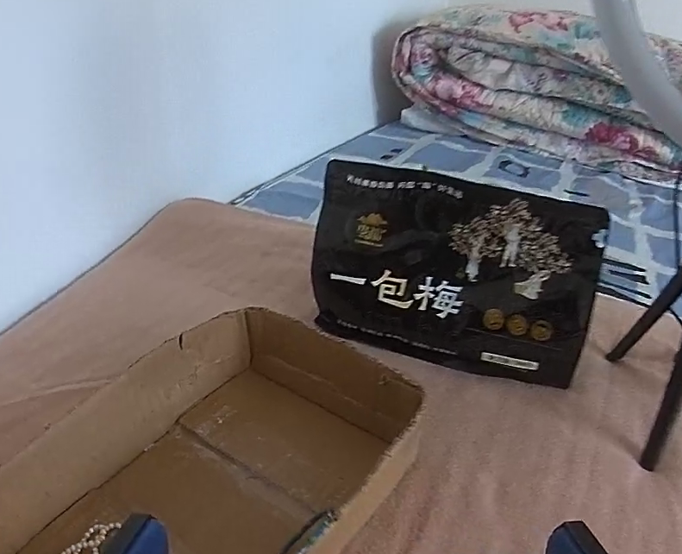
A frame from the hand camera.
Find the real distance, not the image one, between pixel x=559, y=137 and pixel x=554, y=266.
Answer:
~766 millimeters
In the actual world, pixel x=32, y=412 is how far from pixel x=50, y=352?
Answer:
It's about 80 millimeters.
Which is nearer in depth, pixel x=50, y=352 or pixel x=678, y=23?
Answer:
Pixel x=50, y=352 is closer.
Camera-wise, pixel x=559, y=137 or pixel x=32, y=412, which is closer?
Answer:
Pixel x=32, y=412 is the nearer one.
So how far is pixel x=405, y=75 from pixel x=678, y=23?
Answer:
That's roughly 845 millimeters.
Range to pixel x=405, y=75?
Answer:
About 1089 millimeters from the camera.
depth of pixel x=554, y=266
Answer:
About 390 millimeters from the camera.
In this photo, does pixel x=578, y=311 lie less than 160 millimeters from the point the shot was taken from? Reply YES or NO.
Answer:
NO.
